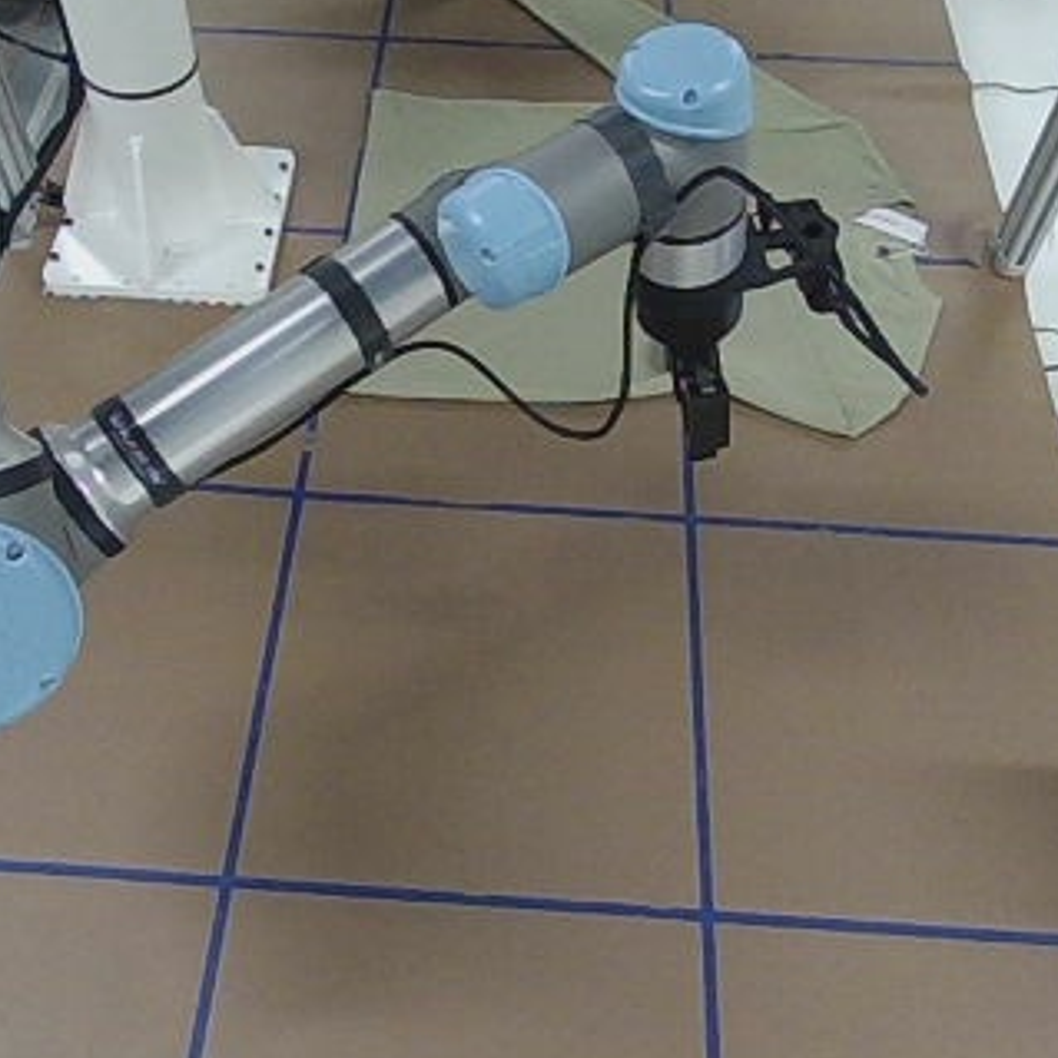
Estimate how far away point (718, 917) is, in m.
1.004
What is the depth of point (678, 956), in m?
0.986
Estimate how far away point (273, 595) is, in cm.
118.4
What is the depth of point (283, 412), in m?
0.796
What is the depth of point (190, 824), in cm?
105.2
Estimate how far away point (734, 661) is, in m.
1.143
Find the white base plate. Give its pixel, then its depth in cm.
(164, 203), 138.1 cm
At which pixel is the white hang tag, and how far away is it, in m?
(880, 220), 1.484 m
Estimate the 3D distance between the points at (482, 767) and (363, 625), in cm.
18.3
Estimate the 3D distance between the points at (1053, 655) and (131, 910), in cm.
86.2
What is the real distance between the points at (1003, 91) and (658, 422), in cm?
95.3
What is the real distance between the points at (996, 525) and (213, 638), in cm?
78.3
